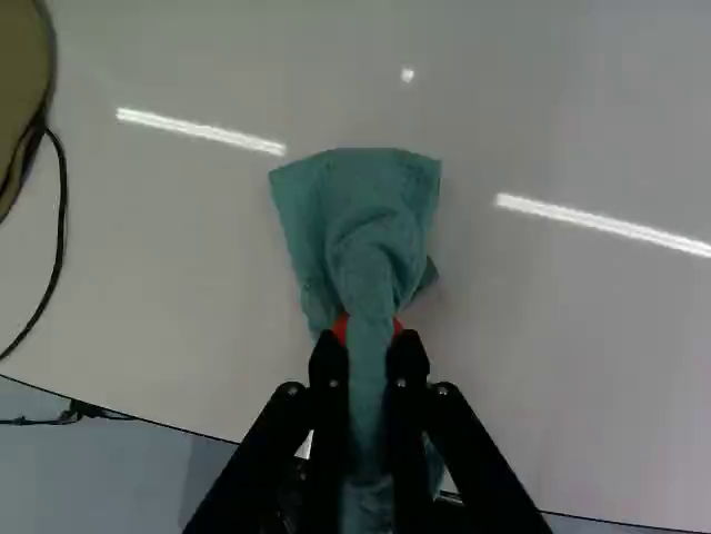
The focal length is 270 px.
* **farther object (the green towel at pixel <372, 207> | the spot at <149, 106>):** The spot at <149, 106>.
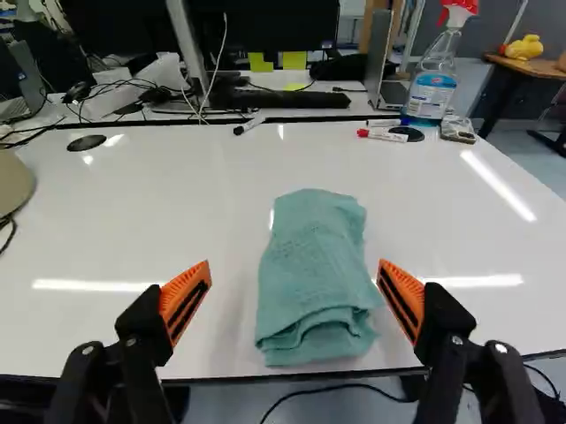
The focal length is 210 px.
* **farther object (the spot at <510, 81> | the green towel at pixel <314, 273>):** The spot at <510, 81>.
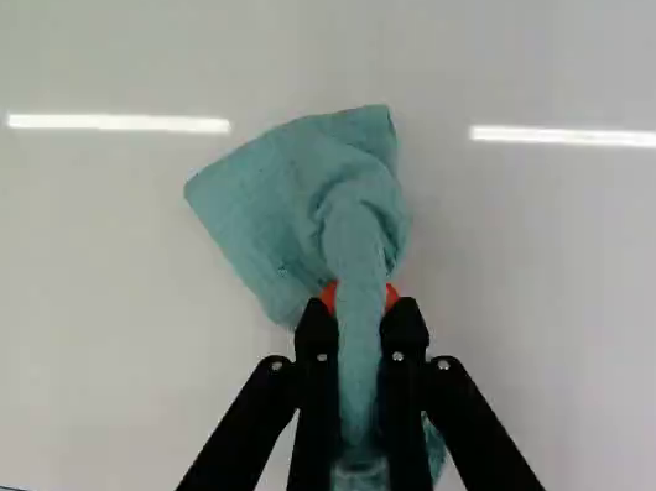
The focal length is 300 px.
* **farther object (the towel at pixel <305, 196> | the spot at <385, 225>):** The towel at pixel <305, 196>.
